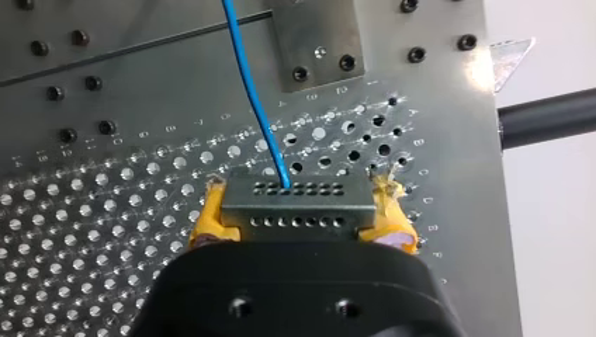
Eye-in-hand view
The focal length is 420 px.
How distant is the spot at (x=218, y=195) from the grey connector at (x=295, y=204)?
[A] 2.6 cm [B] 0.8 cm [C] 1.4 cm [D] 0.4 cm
A
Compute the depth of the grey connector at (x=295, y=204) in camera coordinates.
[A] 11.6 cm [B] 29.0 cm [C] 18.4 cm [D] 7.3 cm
A
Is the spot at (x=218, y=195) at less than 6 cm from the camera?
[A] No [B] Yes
A
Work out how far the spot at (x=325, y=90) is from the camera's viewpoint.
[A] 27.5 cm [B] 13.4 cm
A
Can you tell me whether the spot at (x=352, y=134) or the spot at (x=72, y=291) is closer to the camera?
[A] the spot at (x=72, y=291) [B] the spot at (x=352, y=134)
B
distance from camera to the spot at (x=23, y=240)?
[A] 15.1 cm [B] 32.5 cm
B
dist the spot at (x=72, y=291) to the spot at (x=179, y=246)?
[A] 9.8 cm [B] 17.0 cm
A
